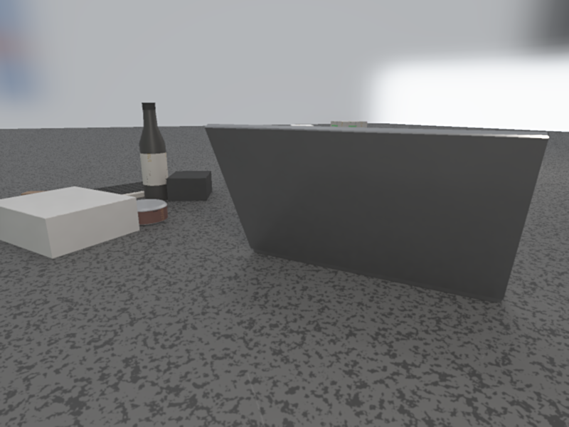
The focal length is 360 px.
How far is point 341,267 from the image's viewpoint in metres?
0.503

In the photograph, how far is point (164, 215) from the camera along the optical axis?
721 mm

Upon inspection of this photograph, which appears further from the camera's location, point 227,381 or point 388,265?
point 388,265

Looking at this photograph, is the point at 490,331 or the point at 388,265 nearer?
the point at 490,331

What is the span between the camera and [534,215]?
30.77 inches

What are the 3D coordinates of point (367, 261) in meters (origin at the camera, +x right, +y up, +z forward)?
(0.107, -0.062, 0.472)

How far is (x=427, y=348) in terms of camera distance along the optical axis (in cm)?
34.2

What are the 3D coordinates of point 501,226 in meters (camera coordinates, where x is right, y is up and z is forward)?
(0.211, -0.013, 0.355)

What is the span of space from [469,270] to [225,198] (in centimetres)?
62.8

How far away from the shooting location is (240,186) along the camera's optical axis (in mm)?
480

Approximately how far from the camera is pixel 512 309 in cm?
40.9

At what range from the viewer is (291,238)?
1.665 feet

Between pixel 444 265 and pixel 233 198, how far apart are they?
28.0cm

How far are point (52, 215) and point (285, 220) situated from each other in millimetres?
347

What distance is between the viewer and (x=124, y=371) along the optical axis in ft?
1.021

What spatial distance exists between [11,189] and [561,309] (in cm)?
124.0

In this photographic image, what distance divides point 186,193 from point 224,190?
14.5 cm

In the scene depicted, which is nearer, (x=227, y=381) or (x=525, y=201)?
(x=227, y=381)

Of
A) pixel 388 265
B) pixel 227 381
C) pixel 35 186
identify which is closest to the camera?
pixel 227 381

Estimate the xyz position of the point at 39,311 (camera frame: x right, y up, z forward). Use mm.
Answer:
(-271, -108, 403)

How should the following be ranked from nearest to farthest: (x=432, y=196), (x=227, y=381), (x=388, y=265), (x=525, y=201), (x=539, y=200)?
(x=227, y=381) → (x=525, y=201) → (x=432, y=196) → (x=388, y=265) → (x=539, y=200)

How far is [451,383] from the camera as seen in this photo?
298 millimetres

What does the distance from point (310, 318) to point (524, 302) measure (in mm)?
254
